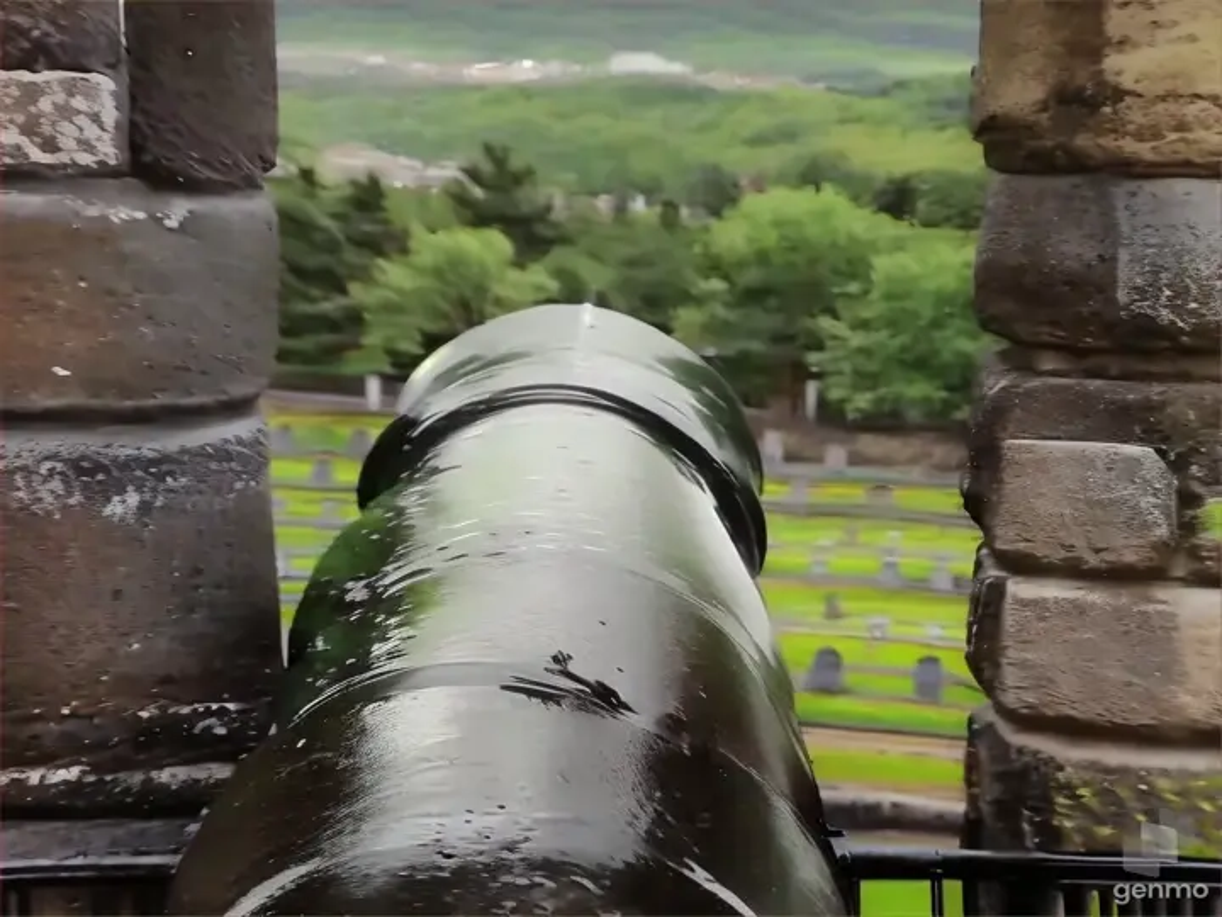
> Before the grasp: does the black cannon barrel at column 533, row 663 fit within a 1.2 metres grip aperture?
Yes
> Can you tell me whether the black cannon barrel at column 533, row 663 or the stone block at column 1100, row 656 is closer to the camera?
The black cannon barrel
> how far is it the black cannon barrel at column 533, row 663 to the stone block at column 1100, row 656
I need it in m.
1.1 metres
